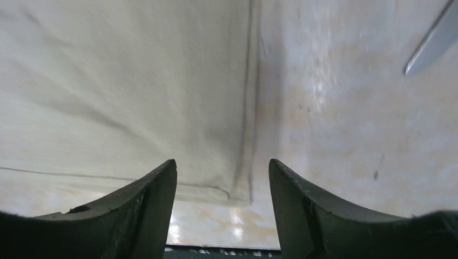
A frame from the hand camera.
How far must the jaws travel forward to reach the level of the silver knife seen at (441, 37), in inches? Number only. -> 1.7
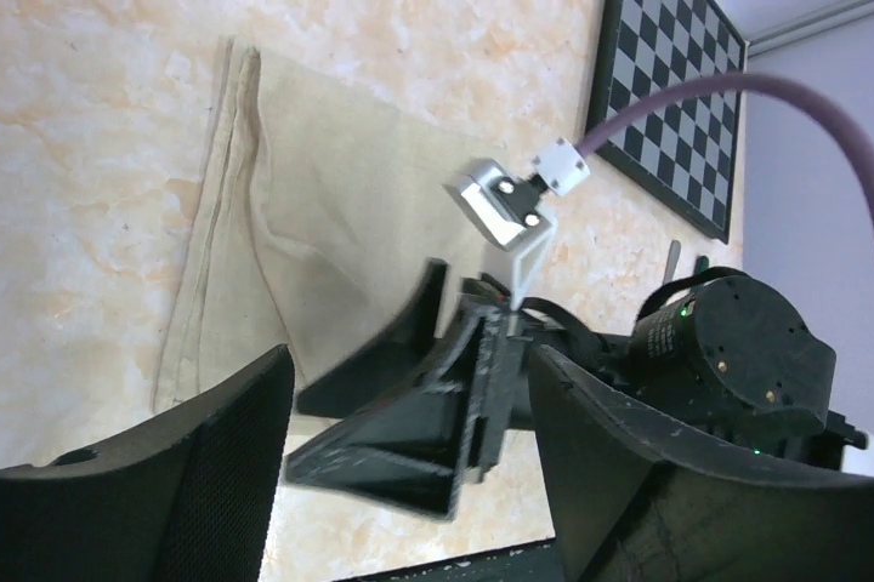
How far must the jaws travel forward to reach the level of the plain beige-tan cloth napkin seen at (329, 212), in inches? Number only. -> 7.8
